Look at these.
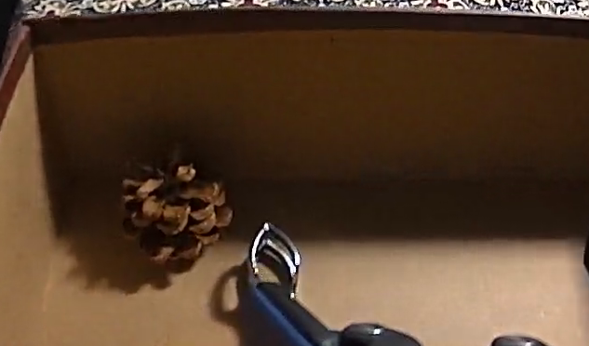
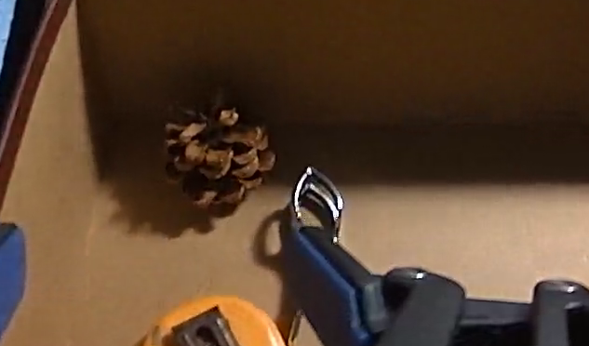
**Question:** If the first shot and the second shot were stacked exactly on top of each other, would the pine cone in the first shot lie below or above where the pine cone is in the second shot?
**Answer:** below

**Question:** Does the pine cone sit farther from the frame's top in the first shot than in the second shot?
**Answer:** yes

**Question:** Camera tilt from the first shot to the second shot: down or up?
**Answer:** down

